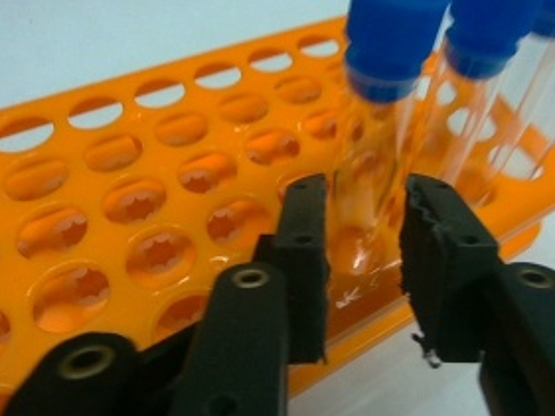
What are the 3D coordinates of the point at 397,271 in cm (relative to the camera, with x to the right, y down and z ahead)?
(2.8, 1.5, 9.8)

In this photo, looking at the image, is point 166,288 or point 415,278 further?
point 166,288

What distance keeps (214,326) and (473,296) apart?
0.044 m

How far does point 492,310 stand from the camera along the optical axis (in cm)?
6.6

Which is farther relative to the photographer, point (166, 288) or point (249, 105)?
point (249, 105)

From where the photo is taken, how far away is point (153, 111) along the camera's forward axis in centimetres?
15.4

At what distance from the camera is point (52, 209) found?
0.130 meters

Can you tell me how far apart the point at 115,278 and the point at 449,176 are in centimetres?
8.6

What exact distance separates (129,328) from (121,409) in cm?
5.2

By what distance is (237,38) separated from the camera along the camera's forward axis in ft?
0.888

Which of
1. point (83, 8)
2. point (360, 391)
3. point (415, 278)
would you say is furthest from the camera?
point (83, 8)

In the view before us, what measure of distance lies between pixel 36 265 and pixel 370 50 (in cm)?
10.3

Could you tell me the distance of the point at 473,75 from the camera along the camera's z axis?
2.74 inches

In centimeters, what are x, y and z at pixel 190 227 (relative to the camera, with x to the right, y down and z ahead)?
(-2.4, 0.5, 12.3)

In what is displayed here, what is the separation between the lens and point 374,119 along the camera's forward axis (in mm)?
69

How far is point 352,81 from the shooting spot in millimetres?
65

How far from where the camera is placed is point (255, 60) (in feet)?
0.590

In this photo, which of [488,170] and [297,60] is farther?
[297,60]

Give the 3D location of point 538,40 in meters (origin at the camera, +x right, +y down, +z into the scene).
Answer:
(0.058, -0.037, 0.088)

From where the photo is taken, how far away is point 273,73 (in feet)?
0.546

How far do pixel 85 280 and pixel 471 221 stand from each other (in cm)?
9.7

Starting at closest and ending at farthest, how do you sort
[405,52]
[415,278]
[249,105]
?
[405,52] < [415,278] < [249,105]

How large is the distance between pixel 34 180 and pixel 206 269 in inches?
2.55
